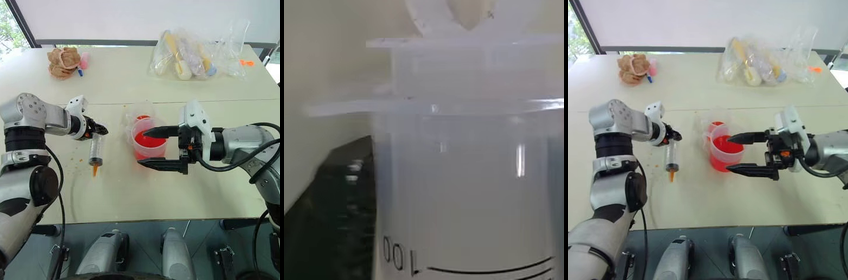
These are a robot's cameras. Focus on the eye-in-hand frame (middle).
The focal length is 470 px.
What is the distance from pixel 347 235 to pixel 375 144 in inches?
0.96

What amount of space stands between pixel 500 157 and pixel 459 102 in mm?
12

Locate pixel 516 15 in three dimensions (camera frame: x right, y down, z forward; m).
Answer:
(0.018, -0.024, 0.088)

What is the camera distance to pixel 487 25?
0.085m

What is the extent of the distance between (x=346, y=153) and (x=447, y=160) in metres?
0.021

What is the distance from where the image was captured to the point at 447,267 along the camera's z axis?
8.8cm

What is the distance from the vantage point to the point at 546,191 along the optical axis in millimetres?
84

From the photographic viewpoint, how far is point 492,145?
0.266 ft

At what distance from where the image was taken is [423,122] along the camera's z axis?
0.271ft

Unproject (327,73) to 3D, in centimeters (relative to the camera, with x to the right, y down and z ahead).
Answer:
(-2.0, -1.4, 9.7)

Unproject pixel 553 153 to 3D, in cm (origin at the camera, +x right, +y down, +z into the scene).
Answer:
(2.3, 0.2, 8.2)

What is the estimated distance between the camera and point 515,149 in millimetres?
81

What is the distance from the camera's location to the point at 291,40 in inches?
3.76

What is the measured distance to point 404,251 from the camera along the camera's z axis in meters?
0.092

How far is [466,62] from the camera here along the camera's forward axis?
0.271ft

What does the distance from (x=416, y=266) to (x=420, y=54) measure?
40mm

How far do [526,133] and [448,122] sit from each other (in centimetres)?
1.4

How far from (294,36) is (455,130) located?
0.133ft
